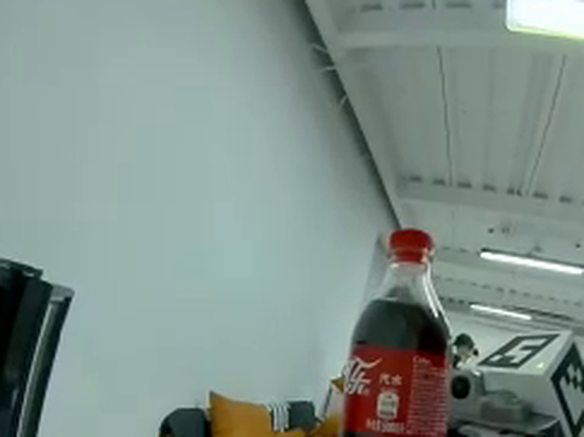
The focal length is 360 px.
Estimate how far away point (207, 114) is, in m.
1.344
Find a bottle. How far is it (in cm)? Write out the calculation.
Location: (395, 370)
Edge pixels: (353, 338), (449, 341)
Apparent span = sqrt((449 - 353)^2 + (341 - 338)^2) = 96 px
Physical span ≈ 5.4 cm
Distance = focal length * physical span / apparent span = 360 * 5.4 / 96 = 20.3 cm
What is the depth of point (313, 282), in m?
2.493
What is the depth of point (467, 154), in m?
2.868
